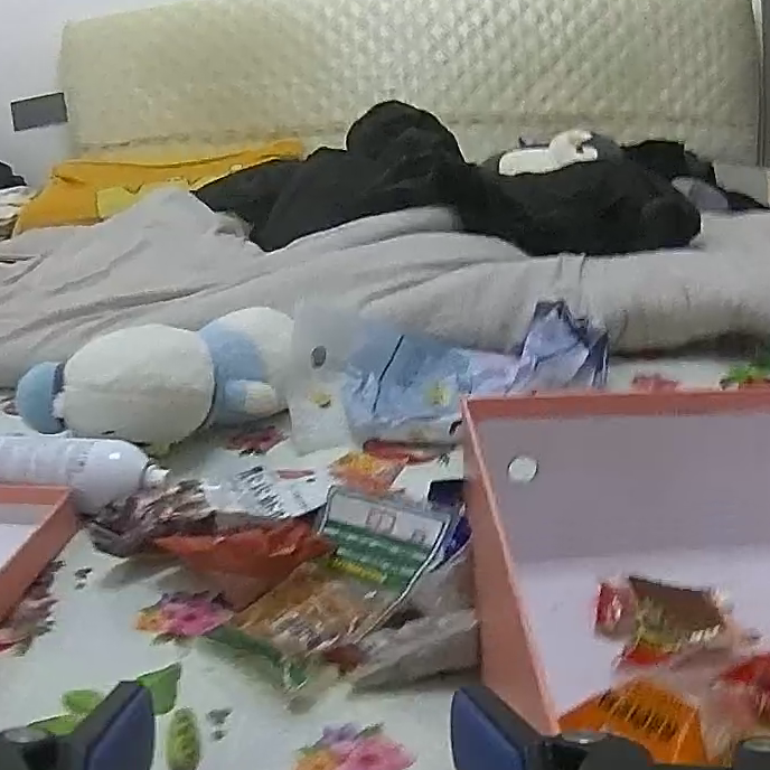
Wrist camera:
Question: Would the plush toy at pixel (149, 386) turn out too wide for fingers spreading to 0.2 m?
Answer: no

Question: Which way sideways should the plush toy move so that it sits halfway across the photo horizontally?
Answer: right

